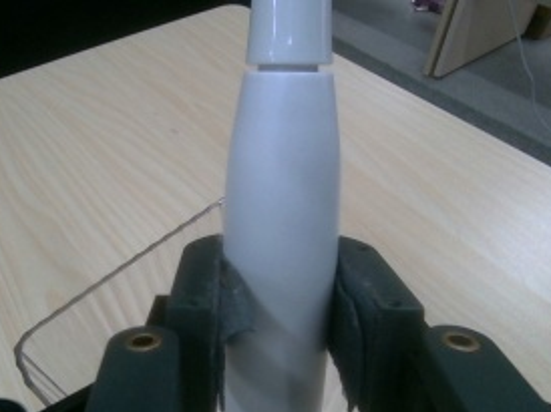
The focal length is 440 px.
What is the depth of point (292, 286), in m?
0.088
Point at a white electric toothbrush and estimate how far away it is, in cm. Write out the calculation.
Position in the image: (280, 216)
Opposite edges: (223, 239), (336, 243)
Size in pixels = sqrt((336 - 223)^2 + (243 - 239)^2) = 113 px
True size: about 2.3 cm
Distance = focal length * true size / size in pixels = 440 * 2.3 / 113 = 9.0 cm
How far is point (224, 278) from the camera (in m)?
0.091
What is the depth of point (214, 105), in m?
0.402
